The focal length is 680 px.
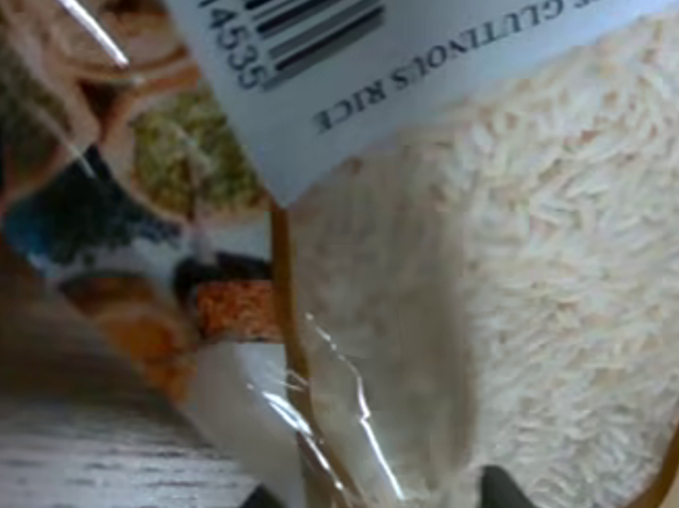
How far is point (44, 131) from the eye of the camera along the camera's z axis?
2.93 inches

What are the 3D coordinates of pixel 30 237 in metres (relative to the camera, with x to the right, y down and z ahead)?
(-0.035, -0.002, 0.079)

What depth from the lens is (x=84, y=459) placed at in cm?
9.4

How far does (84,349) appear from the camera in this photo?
8.7 centimetres

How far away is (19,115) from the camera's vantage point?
0.241 feet

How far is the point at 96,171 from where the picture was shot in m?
0.077

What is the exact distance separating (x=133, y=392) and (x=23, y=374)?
14 millimetres

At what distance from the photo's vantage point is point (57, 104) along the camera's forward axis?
2.90 inches

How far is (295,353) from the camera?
3.68 inches

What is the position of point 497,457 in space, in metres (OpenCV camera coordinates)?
(0.026, 0.033, 0.107)

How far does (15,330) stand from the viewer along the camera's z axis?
83 millimetres

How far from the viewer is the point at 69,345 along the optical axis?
0.086m

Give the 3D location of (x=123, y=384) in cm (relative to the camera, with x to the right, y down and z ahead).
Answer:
(-2.8, 1.7, 9.1)
